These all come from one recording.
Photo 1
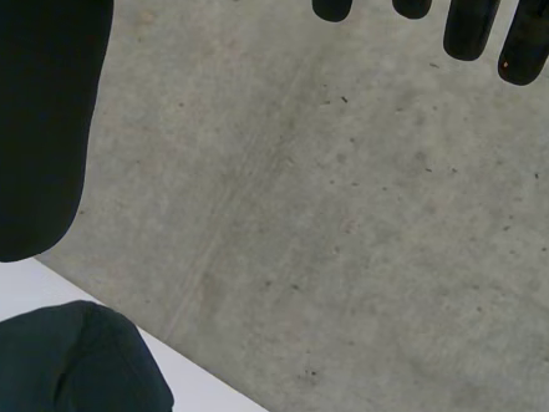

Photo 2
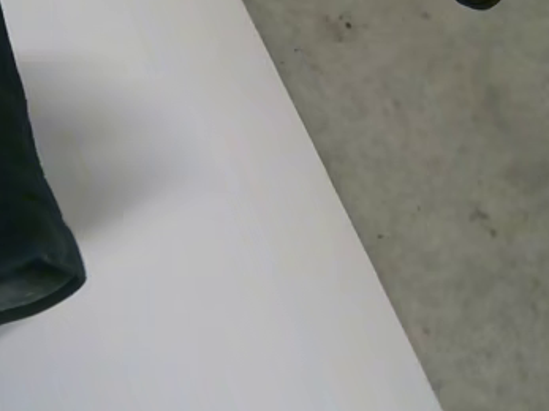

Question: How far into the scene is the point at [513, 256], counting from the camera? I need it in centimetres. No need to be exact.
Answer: 56 cm

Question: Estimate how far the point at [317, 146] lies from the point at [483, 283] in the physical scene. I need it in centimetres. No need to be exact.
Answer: 19 cm

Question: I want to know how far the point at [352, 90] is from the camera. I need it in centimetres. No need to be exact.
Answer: 57 cm

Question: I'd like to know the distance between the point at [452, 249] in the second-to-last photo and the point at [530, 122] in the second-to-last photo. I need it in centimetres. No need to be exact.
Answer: 19 cm

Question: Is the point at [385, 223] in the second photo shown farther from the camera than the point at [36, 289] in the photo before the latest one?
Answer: no

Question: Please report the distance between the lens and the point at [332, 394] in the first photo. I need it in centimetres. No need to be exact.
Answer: 66 cm

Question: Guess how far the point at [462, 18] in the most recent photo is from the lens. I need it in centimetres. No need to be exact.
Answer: 52 cm

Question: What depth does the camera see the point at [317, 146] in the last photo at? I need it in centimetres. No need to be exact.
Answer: 59 cm

